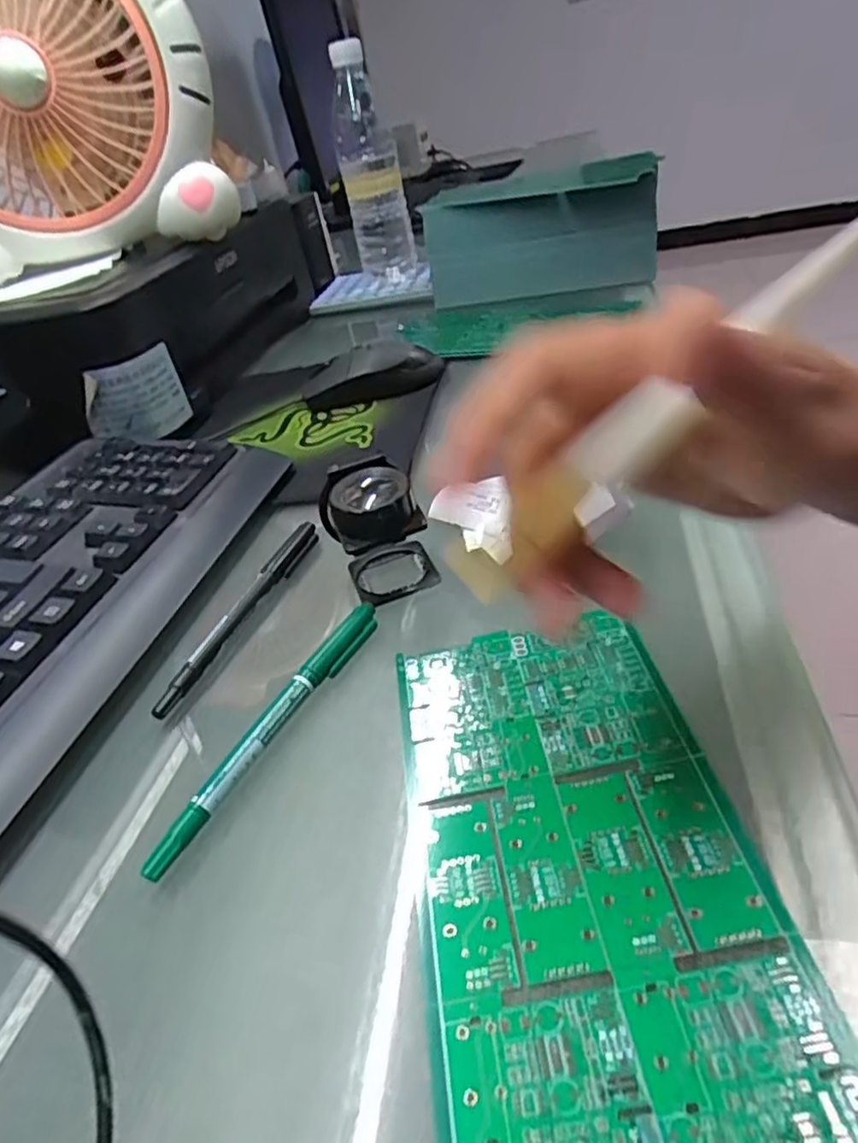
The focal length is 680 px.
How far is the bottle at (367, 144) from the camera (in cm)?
75.0
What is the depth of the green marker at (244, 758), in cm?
27.3
